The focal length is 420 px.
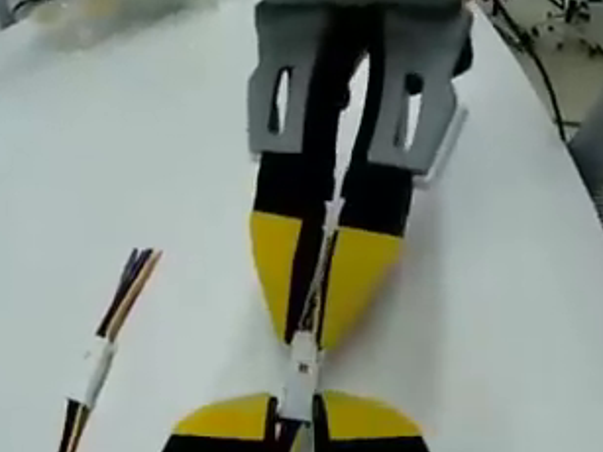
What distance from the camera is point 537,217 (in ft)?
0.734

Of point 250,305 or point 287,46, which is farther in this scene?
point 250,305

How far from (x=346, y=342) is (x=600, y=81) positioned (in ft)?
9.746

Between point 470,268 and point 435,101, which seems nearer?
point 435,101

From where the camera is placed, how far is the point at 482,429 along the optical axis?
0.140 m

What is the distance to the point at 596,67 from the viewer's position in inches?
90.92

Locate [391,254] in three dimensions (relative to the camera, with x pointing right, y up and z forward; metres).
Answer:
(0.031, -0.010, 0.141)

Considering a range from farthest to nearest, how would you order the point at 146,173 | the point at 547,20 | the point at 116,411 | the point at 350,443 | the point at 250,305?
the point at 547,20
the point at 146,173
the point at 250,305
the point at 116,411
the point at 350,443

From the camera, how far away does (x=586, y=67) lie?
7.503 ft

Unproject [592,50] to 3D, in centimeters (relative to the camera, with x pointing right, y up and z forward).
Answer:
(238.0, 138.7, 254.2)

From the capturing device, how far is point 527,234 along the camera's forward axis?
0.703 feet

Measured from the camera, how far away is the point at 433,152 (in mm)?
134

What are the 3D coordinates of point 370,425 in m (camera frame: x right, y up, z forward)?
(0.015, -0.045, 0.086)

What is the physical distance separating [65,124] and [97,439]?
30.7 centimetres

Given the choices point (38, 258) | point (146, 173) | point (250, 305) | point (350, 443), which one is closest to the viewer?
point (350, 443)

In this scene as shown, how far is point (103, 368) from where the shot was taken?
0.165 metres

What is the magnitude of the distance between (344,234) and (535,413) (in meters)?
0.112

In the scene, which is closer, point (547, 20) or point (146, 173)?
point (146, 173)

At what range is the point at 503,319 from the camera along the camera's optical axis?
0.580ft

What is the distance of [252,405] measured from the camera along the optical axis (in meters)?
0.104

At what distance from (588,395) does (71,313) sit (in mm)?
253

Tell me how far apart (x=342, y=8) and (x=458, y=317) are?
0.144 meters

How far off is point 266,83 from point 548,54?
3.139m
